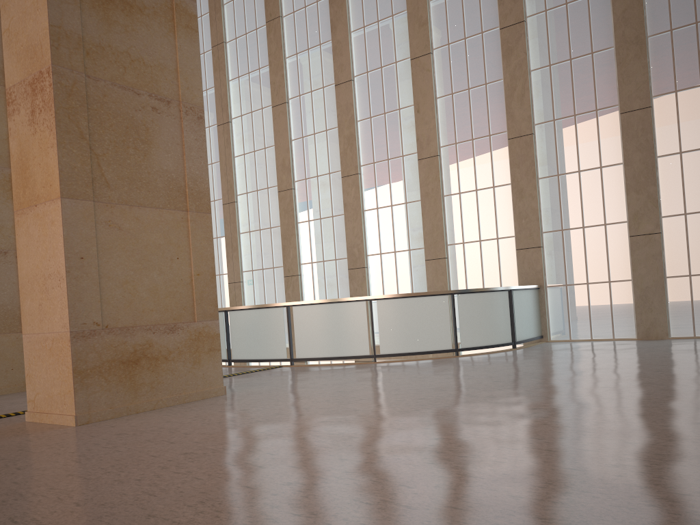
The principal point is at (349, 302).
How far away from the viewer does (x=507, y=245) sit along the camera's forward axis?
19.4m

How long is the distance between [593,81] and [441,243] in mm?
6659

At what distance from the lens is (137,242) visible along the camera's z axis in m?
10.4

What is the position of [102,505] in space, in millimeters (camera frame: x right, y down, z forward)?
(-2097, 1721, 5119)

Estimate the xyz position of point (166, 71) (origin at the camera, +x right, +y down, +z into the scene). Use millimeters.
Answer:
(-3377, -4246, 11131)

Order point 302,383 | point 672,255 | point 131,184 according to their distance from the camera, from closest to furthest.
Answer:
point 131,184
point 302,383
point 672,255

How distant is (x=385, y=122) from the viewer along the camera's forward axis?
21881 millimetres

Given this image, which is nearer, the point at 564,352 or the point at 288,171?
the point at 564,352

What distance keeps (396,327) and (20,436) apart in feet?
30.9

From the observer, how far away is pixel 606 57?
57.4ft

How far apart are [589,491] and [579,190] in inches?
597

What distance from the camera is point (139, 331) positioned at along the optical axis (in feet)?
33.7

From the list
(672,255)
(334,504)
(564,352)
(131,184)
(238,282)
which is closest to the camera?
(334,504)

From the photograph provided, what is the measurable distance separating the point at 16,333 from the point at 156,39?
8.37m

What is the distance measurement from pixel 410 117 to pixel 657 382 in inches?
567

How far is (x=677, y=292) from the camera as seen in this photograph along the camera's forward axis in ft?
54.6

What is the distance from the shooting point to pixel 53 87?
9330mm

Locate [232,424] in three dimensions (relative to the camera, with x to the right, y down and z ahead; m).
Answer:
(-1.65, 1.71, 8.45)

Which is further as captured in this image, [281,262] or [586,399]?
[281,262]

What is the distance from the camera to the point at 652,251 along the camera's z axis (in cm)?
1682

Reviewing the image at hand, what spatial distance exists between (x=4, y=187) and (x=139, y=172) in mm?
6725

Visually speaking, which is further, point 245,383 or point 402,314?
point 402,314

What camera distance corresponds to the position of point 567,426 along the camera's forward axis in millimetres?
6850
